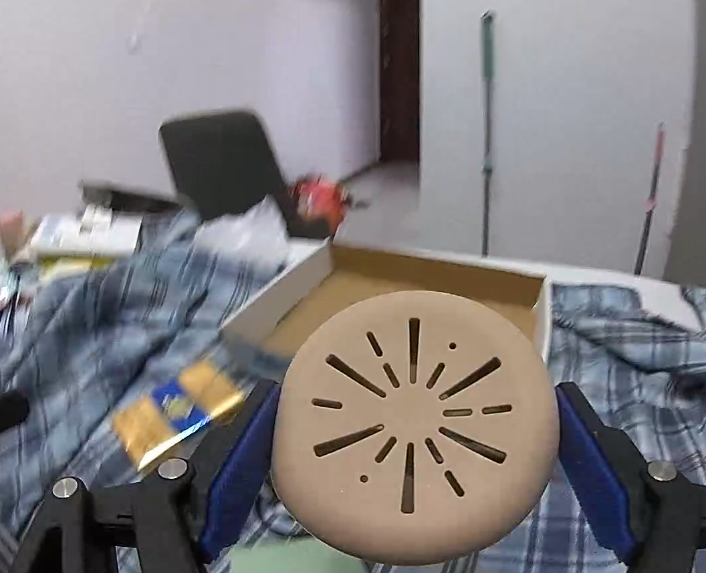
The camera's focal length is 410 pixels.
the spot at <702, 172> vs the cardboard box at <341, 286>, which is further away the spot at <702, 172>
Given the spot at <239, 246> and the spot at <303, 153>, return the one closer to the camera. the spot at <239, 246>
The spot at <323, 202> is it farther from camera than the spot at <677, 179>? Write 1 for yes and 0 for no. 1
Give the depth of the spot at <450, 70> relative to the camera. 1.23 m
Camera-to-spot at <364, 9> range? 3.29 m
Kindly provide the distance between the spot at <303, 153> and the cardboard box at <341, 286>. 2.77 m
